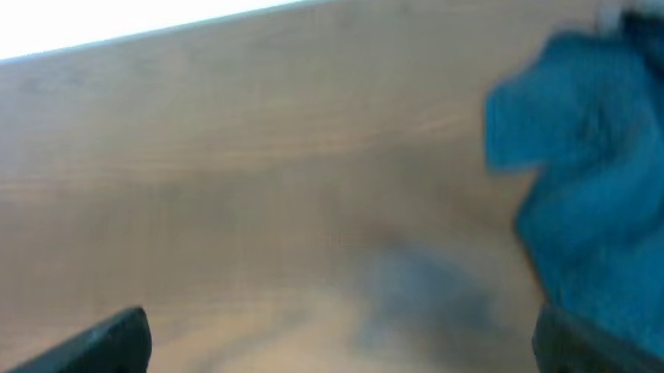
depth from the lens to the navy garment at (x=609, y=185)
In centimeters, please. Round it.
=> around 31 centimeters
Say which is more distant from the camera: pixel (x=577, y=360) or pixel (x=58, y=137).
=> pixel (x=58, y=137)
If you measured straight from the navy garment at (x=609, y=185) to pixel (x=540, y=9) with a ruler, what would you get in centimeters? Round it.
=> around 32 centimeters
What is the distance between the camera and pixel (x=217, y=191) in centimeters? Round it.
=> around 44 centimeters
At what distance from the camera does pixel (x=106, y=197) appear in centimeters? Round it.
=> around 46 centimeters
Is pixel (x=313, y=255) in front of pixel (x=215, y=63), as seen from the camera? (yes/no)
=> yes
